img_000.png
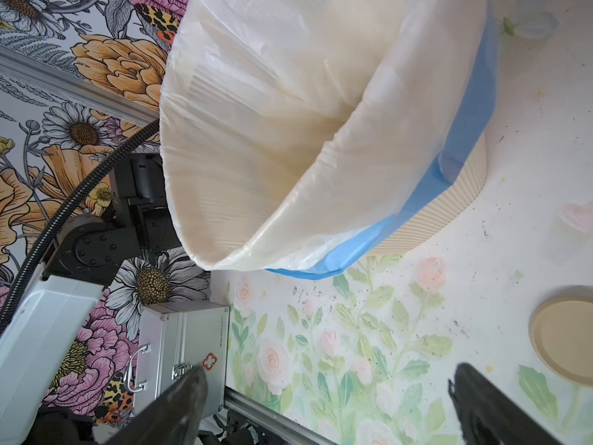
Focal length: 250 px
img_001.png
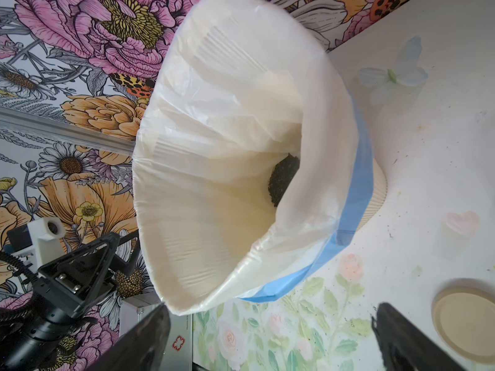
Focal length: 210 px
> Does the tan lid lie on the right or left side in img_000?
Right.
